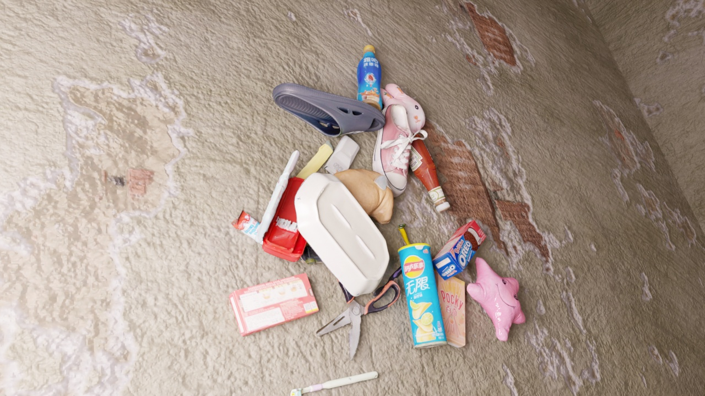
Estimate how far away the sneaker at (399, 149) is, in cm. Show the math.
Edge pixels: (392, 104), (397, 195)
Physical size parallel to the image plane: about 22.1 cm
Size in the image = sqrt((397 - 392)^2 + (195 - 104)^2) = 91 px
Focal length: about 510 px
Depth = focal length * physical size / size in the image = 510 * 22.1 / 91 = 123.9 cm
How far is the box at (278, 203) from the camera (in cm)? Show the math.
Edge pixels: (299, 154), (262, 248)
Physical size parallel to the image plane: about 18.8 cm
Size in the image = sqrt((299 - 262)^2 + (248 - 154)^2) = 101 px
Depth = focal length * physical size / size in the image = 510 * 18.8 / 101 = 94.9 cm
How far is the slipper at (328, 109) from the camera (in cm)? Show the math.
Edge pixels: (272, 96), (383, 126)
Physical size parallel to the image plane: about 25.7 cm
Size in the image = sqrt((383 - 272)^2 + (126 - 96)^2) = 115 px
Depth = focal length * physical size / size in the image = 510 * 25.7 / 115 = 114.0 cm
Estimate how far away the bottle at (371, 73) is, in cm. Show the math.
Edge pixels: (369, 44), (369, 104)
Physical size parallel to the image plane: about 15.5 cm
Size in the image = 104 - 44 = 60 px
Depth = focal length * physical size / size in the image = 510 * 15.5 / 60 = 131.8 cm
